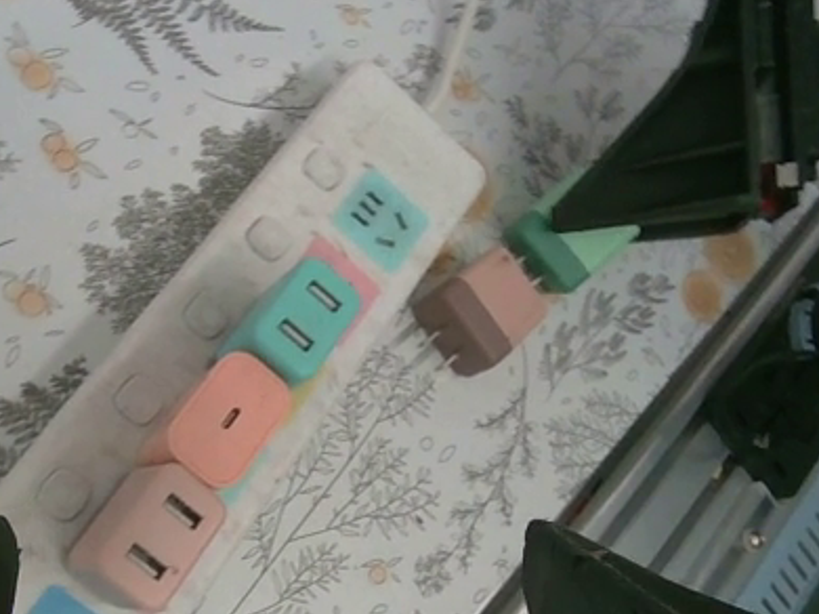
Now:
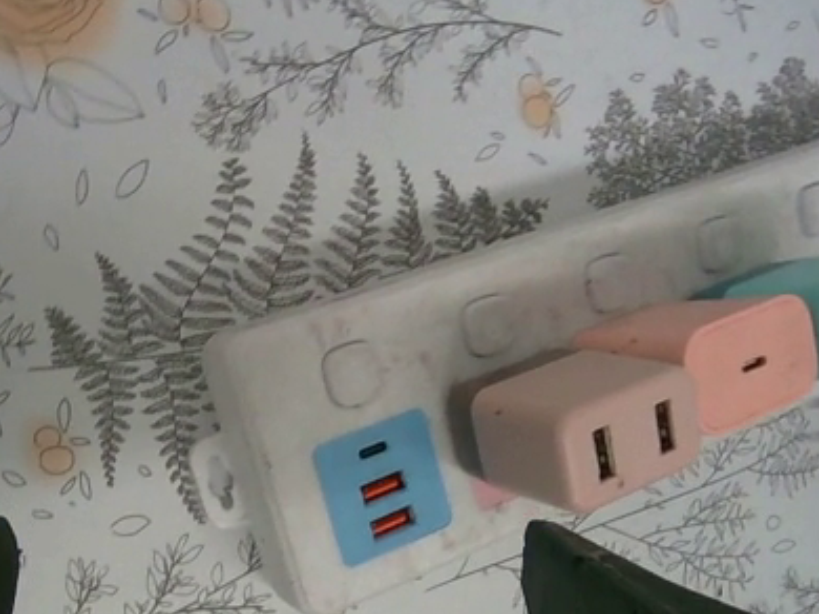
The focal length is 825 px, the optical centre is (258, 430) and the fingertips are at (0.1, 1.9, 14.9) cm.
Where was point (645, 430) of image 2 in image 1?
[168, 523]
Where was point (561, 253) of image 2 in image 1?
[85, 408]
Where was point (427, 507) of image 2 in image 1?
out of view
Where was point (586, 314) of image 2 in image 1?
[135, 433]
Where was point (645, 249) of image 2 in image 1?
[150, 359]
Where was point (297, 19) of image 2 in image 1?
out of view
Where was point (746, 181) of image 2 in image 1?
[200, 257]
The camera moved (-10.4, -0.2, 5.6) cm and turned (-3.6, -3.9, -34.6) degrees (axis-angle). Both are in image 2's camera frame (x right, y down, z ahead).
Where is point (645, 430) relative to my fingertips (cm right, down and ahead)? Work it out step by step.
Same point in image 1: (168, 523)
Lens distortion: small
With the camera's turn undone = (168, 523) rotated by (3.6, 3.9, 34.6) degrees = (200, 423)
Shift in x = 200 − 645 = -445 px
Pixels from centre = 200 − 258 = -58 px
Depth = (focal length × move right − pixels from centre × move ahead) ÷ shift = (825 × (-10.4) − (-58) × 5.6) ÷ (-445) = (-8580 − (-324.8)) ÷ (-445) = -8255.2 ÷ (-445) = 18.6 cm
Right of the camera = (x − centre x) × depth ÷ focal length = (645 − 258) × 18.6 ÷ 825 = 8.7 cm
Down from the camera = (y − centre y) × depth ÷ focal length = (430 − 430) × 18.6 ÷ 825 = 0.0 cm
Offset = (right, down, depth) − fingertips = (8.7, 0.0, 18.6) − (0.1, 1.9, 14.9) = (8.6, -1.9, 3.7) cm
If I closed now, would that point be between the fingertips? no
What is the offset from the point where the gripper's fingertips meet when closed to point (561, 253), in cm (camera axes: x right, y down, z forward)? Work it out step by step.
Same point in image 1: (85, 408)
Lens distortion: small
With the camera's turn undone = (85, 408) rotated by (3.6, 3.9, 34.6) degrees = (196, 282)
Shift in x = 196 − 561 = -365 px
Pixels from centre = 196 − 258 = -62 px
Depth = (focal length × move right − pixels from centre × move ahead) ÷ shift = (825 × (-10.4) − (-62) × 5.6) ÷ (-365) = (-8580 − (-347.2)) ÷ (-365) = -8232.8 ÷ (-365) = 22.6 cm
Right of the camera = (x − centre x) × depth ÷ focal length = (561 − 258) × 22.6 ÷ 825 = 8.3 cm
Down from the camera = (y − centre y) × depth ÷ focal length = (253 − 430) × 22.6 ÷ 825 = -4.8 cm
Offset = (right, down, depth) − fingertips = (8.3, -4.8, 22.6) − (0.1, 1.9, 14.9) = (8.2, -6.7, 7.7) cm
If I closed now, would that point be between the fingertips? no
